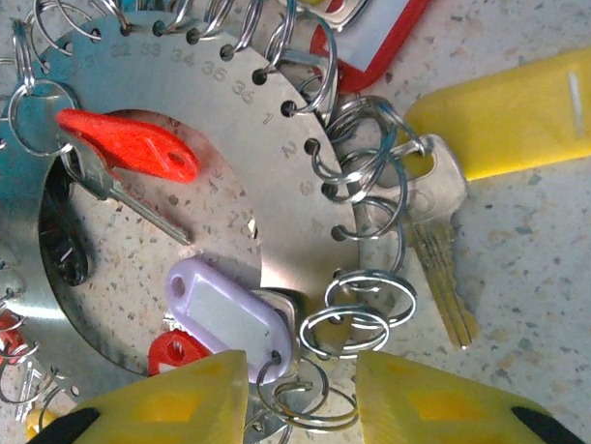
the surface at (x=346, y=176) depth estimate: 9.4 cm
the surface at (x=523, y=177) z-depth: 8.6 cm
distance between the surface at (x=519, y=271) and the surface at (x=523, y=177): 2.2 cm
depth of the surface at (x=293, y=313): 10.1 cm
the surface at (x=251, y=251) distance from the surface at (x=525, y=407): 7.5 cm
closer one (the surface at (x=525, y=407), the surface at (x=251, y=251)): the surface at (x=525, y=407)
